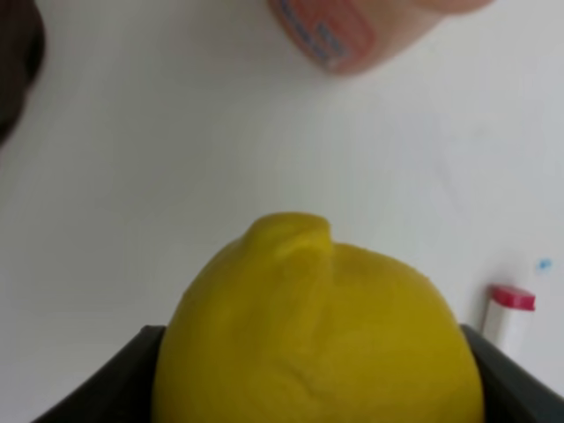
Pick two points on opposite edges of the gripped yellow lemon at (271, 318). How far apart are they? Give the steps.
Actual size ≈ 4.8 cm
Edges: (174, 318), (453, 318)
Size in pixels = 453 − 174 = 279 px
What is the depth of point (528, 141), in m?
0.183
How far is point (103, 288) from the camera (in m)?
0.176
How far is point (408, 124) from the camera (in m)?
0.176
